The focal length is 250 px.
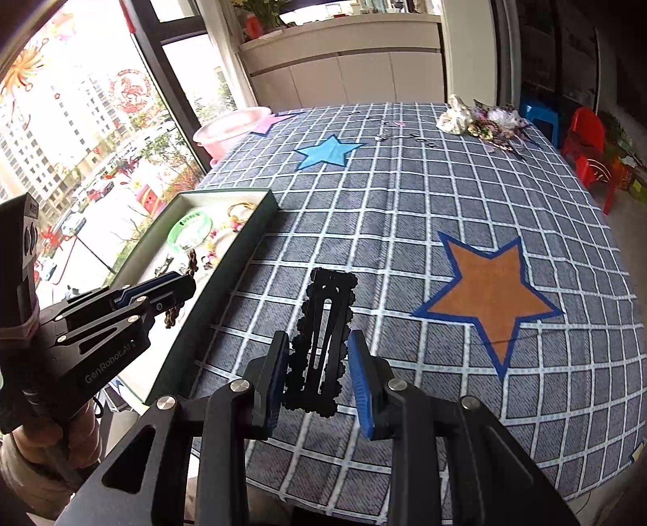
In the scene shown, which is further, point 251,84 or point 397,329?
point 251,84

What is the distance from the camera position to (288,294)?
0.806 feet

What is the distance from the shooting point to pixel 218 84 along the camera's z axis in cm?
112.7

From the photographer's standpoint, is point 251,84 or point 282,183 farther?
point 251,84

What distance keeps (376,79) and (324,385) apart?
151.4 centimetres

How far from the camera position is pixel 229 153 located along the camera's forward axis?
1.645 ft

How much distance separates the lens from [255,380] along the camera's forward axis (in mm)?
82

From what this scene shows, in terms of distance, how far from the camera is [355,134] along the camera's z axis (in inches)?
16.44

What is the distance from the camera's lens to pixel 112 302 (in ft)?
0.452

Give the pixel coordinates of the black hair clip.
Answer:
(322, 344)

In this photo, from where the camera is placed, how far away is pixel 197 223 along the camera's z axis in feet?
1.167

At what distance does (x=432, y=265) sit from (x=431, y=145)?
262 millimetres

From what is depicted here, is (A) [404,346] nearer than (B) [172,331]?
Yes

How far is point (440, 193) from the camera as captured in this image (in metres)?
0.279

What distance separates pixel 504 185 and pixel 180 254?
1.580ft

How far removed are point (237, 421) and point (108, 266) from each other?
1082mm

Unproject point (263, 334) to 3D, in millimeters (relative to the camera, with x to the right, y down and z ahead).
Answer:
(-50, 55, 226)

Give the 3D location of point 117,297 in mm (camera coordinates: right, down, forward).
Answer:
(-149, 16, 141)
